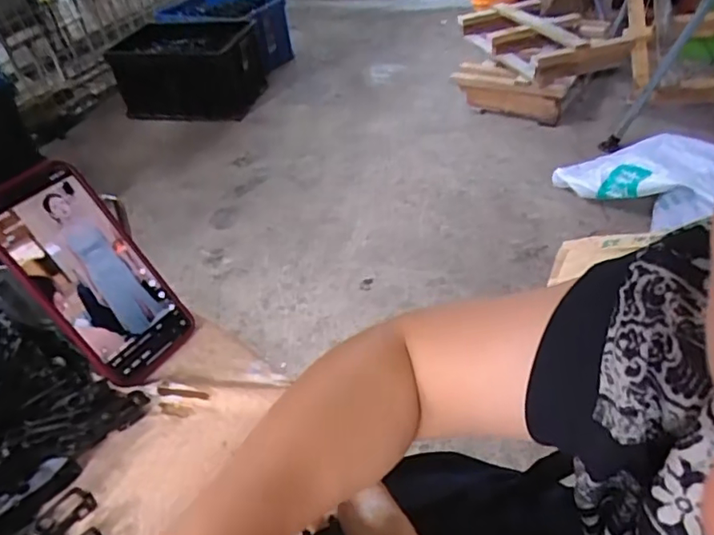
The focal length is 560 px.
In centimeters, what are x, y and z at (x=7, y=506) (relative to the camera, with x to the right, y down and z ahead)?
(-20.6, 14.1, 33.0)

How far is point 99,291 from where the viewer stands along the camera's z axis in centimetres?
39.7

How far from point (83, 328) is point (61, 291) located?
0.095 feet

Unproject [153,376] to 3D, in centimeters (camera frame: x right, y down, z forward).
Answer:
(-14.9, 8.0, 41.0)

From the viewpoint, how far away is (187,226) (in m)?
1.601

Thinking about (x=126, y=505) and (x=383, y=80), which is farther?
(x=383, y=80)

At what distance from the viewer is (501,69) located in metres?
2.199

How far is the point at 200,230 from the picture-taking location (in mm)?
1598

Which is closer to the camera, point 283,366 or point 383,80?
point 283,366

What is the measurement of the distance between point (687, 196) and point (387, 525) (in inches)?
72.22

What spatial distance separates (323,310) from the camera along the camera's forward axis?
1460mm

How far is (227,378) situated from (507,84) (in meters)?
2.079

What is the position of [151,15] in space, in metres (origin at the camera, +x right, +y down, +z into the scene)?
(-0.590, -0.724, 1.610)

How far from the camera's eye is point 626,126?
243.8 cm

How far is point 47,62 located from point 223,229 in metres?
0.742

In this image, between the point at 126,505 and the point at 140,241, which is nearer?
the point at 126,505

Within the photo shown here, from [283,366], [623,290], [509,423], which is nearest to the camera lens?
[623,290]

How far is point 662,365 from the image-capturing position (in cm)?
25.2

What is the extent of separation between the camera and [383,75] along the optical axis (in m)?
2.164

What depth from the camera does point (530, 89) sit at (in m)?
2.368

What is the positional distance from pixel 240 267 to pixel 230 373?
3.745 feet

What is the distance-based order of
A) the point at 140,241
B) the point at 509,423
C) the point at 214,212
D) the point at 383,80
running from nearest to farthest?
the point at 509,423, the point at 140,241, the point at 214,212, the point at 383,80

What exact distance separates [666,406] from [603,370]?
31 millimetres
